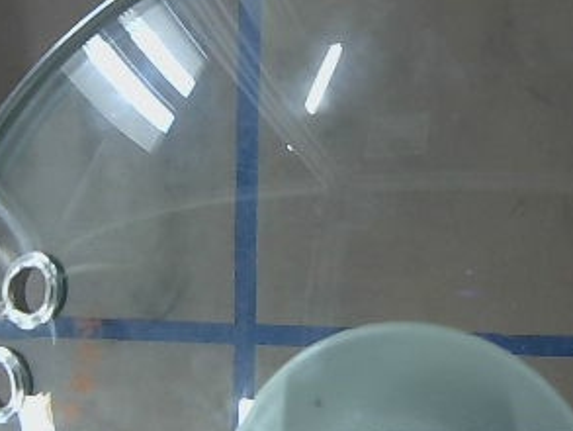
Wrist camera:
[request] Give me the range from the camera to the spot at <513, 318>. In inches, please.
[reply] 16.1 in
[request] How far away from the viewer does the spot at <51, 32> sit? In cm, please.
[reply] 40.5 cm
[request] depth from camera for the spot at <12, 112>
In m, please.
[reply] 0.212 m
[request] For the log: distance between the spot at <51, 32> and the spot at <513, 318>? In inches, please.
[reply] 9.6 in
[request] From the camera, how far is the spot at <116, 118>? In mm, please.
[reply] 227 mm
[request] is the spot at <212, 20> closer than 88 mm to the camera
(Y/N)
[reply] N
